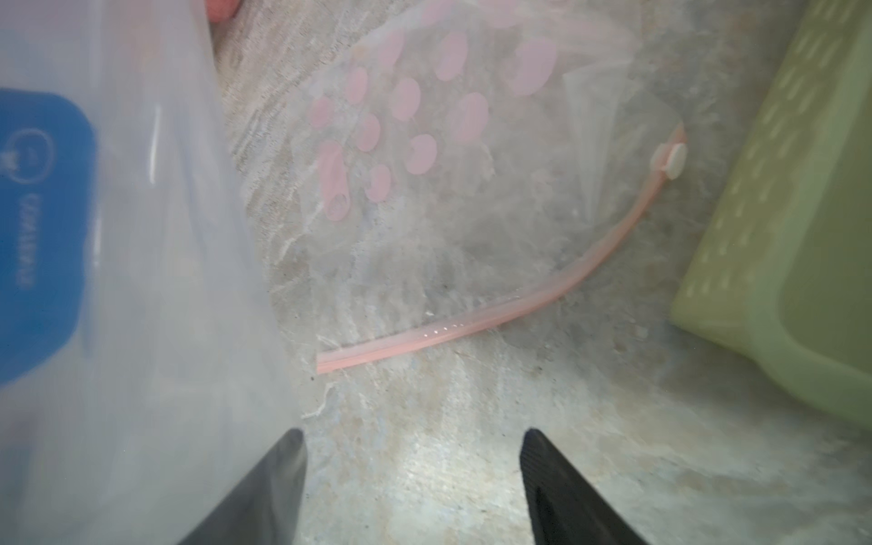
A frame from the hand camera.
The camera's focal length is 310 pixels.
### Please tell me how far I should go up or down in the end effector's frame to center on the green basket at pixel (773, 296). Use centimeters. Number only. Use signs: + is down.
-5

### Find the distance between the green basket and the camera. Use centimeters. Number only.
8

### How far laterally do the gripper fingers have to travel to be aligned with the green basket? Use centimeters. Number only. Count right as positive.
9

